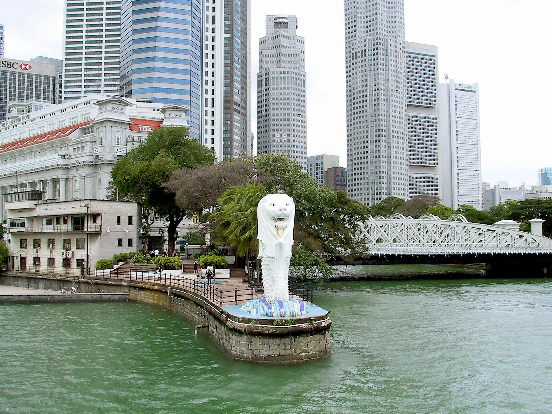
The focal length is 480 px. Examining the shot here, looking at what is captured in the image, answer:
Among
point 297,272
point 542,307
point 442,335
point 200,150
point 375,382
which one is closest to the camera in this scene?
point 375,382

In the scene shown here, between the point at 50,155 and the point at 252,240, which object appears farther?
the point at 50,155

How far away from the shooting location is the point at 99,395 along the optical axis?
1676 centimetres

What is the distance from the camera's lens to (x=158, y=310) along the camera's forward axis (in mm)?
32433

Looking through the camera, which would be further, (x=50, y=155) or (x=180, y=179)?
(x=50, y=155)

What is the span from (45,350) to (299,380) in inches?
499

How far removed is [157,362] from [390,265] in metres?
58.3

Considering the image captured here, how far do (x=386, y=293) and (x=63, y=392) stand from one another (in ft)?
97.8

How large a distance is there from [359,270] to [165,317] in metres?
41.4

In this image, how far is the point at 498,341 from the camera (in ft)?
78.2

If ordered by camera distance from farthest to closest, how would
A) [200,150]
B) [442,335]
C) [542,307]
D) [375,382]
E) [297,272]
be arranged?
[200,150] > [297,272] > [542,307] > [442,335] > [375,382]

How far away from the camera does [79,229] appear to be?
44.9m

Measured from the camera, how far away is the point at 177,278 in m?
37.2

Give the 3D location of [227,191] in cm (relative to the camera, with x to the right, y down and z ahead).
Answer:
(-381, -124, 3778)

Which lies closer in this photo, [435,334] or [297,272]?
[435,334]

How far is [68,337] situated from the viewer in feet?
82.5

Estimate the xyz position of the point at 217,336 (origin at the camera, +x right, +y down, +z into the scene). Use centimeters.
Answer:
(-271, 605, 2244)

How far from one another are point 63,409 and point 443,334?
18371 millimetres

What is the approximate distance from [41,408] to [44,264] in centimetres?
3555

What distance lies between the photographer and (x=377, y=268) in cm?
7188

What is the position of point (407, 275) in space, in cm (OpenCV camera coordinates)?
(1602, 829, 5870)

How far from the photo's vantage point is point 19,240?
167 ft

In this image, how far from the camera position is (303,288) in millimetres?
35282
